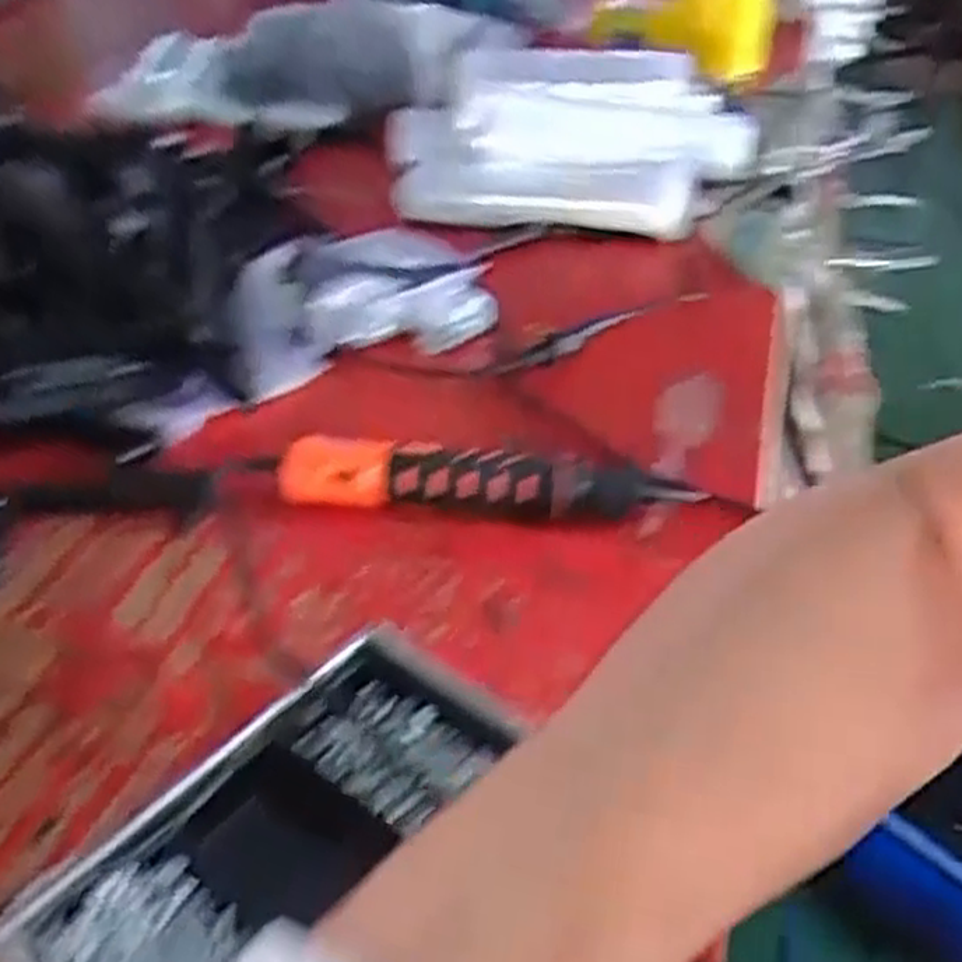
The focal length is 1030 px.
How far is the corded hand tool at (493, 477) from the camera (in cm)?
66.7
